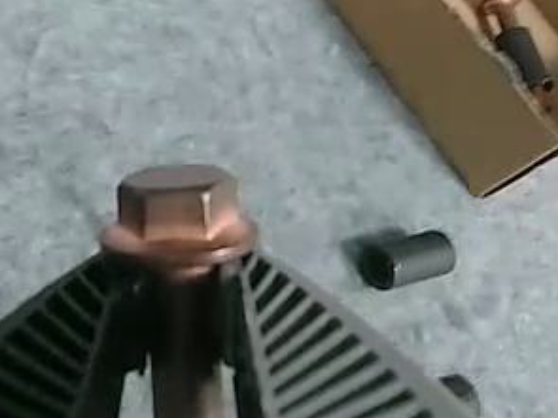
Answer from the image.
distance camera pixel (316,273)
Answer in inches. Digits only.
12.1
Estimate the camera's range to pixel (180,59). Answer in inches. Digits only.
12.6
Need depth of pixel (331,362) from the camera. Answer in inches. Digits only.
3.9
Now determine: pixel (243,364) or pixel (528,239), which is farther from the camera?
pixel (528,239)
